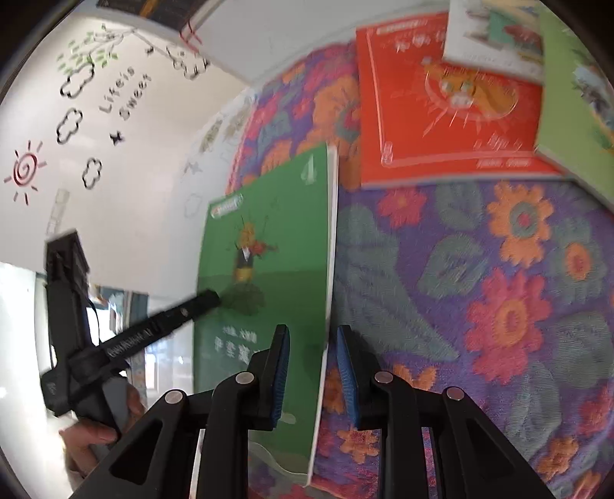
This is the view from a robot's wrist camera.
(1) Depth estimate for the spot at pixel (509, 224), please.
Solution: about 79 mm
(2) Note to self: check how much farther the spot at pixel (203, 240) is from the camera than the spot at pixel (418, 394).
Solution: about 168 mm
(3) Can you tell how far the spot at pixel (327, 274) is from the camera?
Solution: about 133 mm
(4) I'd like to know the distance between the spot at pixel (240, 271) and the spot at pixel (109, 308).
Solution: about 1582 mm
(5) Quick one: depth of the spot at pixel (240, 271)?
Solution: about 184 mm
(6) Can you tell me whether the spot at pixel (288, 414) or the spot at pixel (109, 308) is closer to the camera?
Solution: the spot at pixel (288, 414)
(7) How far is the spot at pixel (288, 414) to the spot at pixel (509, 224)?
Solution: about 164 mm
